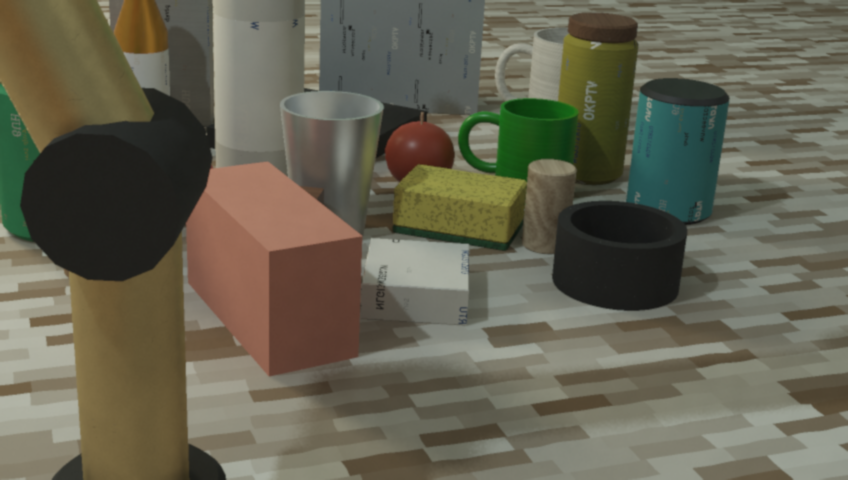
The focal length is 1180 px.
(1) From the camera, how far is the point at column 587, row 271? Tell me briefly.
Solution: That's 83.8 centimeters.
(2) Report the point-to-point distance between the mug located at column 524, row 135 and the jar located at column 599, row 91. Tell me briefly.
Solution: I'd say 9.1 centimeters.
(3) Tell me the distance from the camera to the mug located at column 524, row 135. Tell me briefly.
Solution: Roughly 100.1 centimeters from the viewpoint.
(4) camera to the jar located at column 599, row 91 distance pls
Tell me briefly.
Solution: 104.2 centimeters or so.
(5) From this vantage point, how far off is the box located at column 416, row 282? Tell me briefly.
Solution: Depth: 80.1 centimeters.
(6) Identify whichever of the point at column 440, row 240 and the point at column 99, row 130 lies farther from the camera. Tell me briefly.
Solution: It's the point at column 440, row 240.
